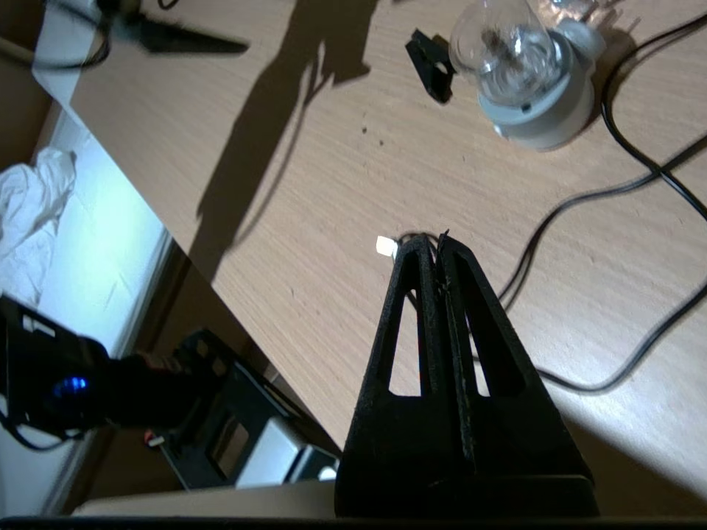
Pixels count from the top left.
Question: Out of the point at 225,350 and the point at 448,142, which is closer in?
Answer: the point at 448,142

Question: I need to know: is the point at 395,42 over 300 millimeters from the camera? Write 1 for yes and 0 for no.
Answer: 1

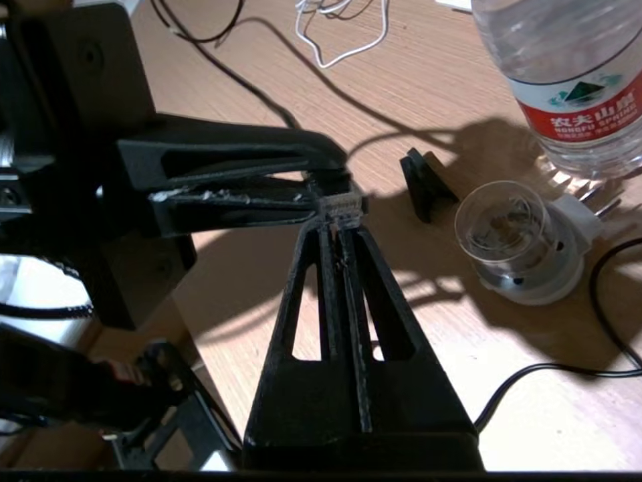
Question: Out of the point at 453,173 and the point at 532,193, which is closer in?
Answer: the point at 532,193

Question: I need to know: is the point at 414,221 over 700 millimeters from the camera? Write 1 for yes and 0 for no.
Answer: 0

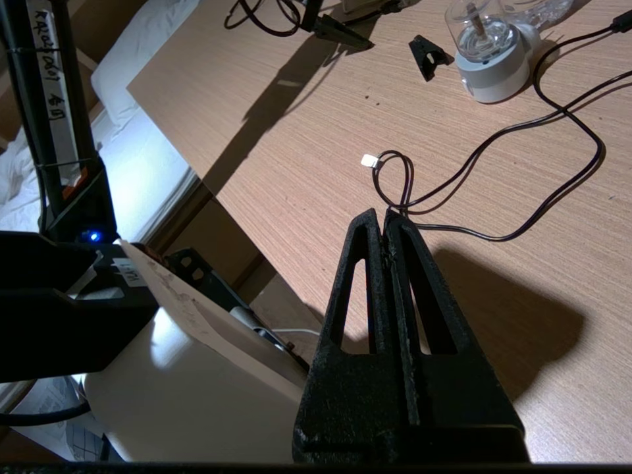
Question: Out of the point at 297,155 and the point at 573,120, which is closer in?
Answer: the point at 573,120

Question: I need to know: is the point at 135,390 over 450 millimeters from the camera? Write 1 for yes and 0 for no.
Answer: 0

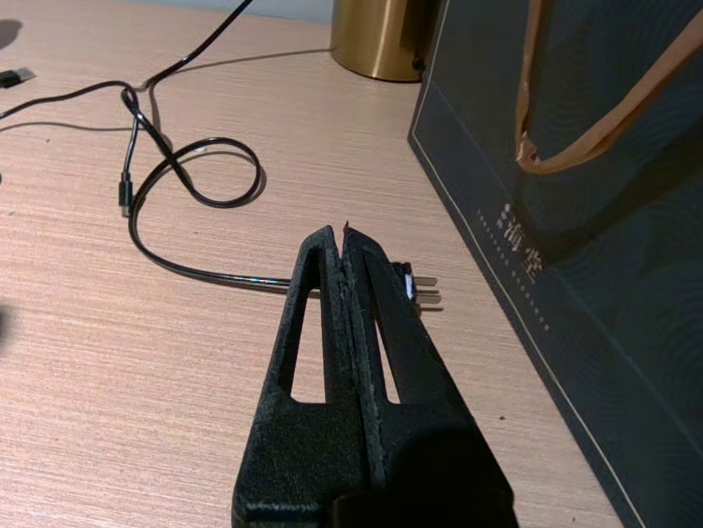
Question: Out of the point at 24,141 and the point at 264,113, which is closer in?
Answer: the point at 24,141

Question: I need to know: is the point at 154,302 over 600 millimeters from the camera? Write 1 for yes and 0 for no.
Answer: 0

